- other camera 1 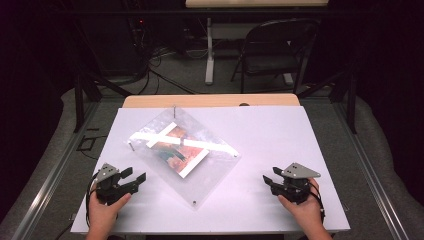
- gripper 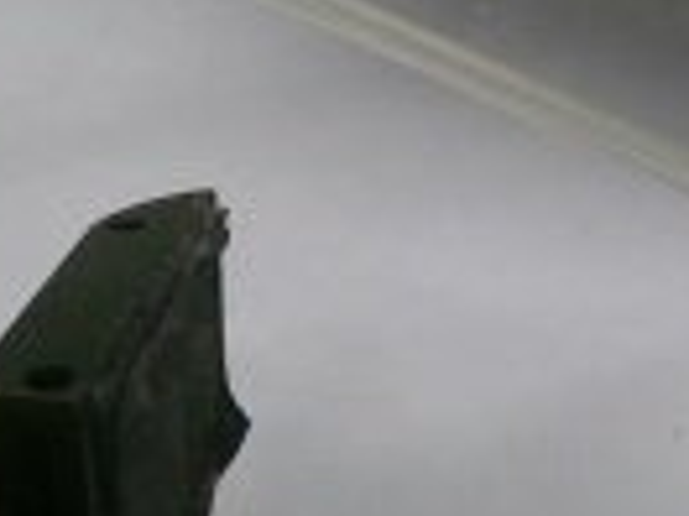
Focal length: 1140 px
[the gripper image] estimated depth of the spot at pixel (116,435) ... 0.073 m
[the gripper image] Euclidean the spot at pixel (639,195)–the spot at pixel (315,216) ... 0.055 m
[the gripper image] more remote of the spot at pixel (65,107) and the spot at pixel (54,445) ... the spot at pixel (65,107)
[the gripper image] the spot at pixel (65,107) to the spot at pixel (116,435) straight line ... 0.125 m
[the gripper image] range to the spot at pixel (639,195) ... 0.189 m
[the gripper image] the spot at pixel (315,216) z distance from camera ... 0.179 m
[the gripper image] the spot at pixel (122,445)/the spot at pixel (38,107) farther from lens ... the spot at pixel (38,107)
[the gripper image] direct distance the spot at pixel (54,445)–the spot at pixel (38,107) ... 0.126 m
